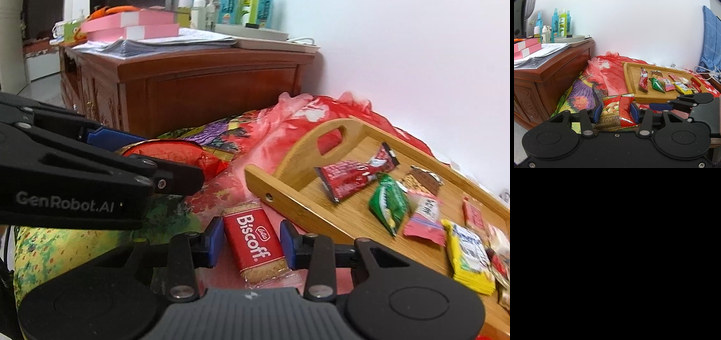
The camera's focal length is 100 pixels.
Query: How far into the scene is pixel (644, 101), counting from the camera? Tell me briefly.
Result: Approximately 239 mm.
Query: Give the depth of the nut packet at (617, 111) relative to the camera. Answer in a sentence.
Result: The nut packet at (617, 111) sits about 124 mm away.
Query: Does the camera see pixel (570, 30) from a shorter distance than pixel (690, 110)?
Result: nope
Query: Quick one: depth of pixel (662, 86)? Tell me briefly.
Result: About 294 mm.
Query: Pixel (613, 2) — depth? Answer in a sentence.
Result: It's roughly 489 mm from the lens.
Query: Give me the direct distance from pixel (570, 30) to the nut packet at (617, 111). Tell me briefly.
Result: About 710 mm apart.
Query: At what distance from the camera does pixel (649, 128) appear? Tell me briefly.
Result: Close to 64 mm.
Query: Along the viewing direction, how far away is pixel (561, 33)? Tell me briefly.
Result: 451 mm from the camera.
